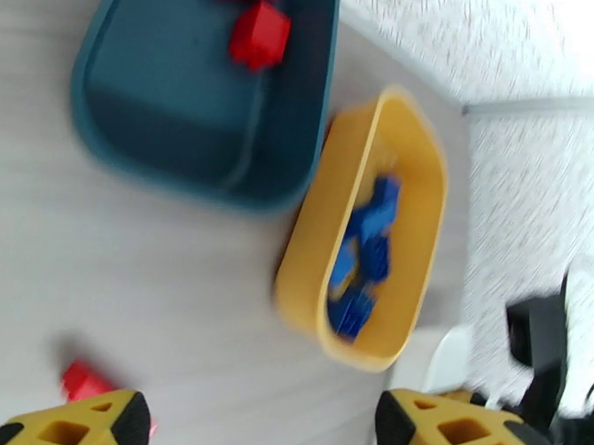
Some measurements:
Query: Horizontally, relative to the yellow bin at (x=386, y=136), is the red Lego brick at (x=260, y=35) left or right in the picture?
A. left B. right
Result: A.
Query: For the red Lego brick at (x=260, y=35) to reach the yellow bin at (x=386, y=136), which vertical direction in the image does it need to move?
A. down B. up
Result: A.
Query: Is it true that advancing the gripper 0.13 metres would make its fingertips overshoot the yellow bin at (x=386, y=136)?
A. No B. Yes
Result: A.
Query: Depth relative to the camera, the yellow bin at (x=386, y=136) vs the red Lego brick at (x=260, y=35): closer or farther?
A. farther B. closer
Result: A.
